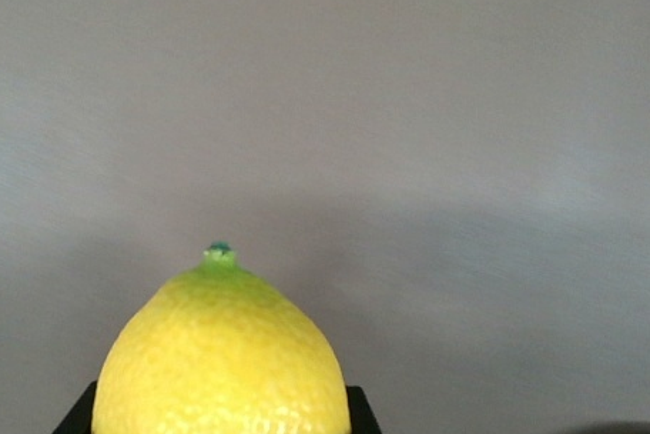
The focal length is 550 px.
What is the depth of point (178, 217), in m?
0.211
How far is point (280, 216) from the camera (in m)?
0.214
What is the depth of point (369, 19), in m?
0.215
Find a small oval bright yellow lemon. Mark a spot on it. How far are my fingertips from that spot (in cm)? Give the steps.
Where the fingertips would meet: pixel (226, 425), depth ≈ 16.4 cm
Small oval bright yellow lemon: pixel (223, 430), depth ≈ 11.6 cm
Forward = object depth - fingertip depth = 11.6 - 16.4 = -4.8 cm
Right of the fingertips ≈ 0.2 cm
Down from the fingertips ≈ -1.7 cm
Total distance = √(forward² + right² + down²) = √((-4.8)² + 0.2² + (-1.7)²) = 5.1 cm
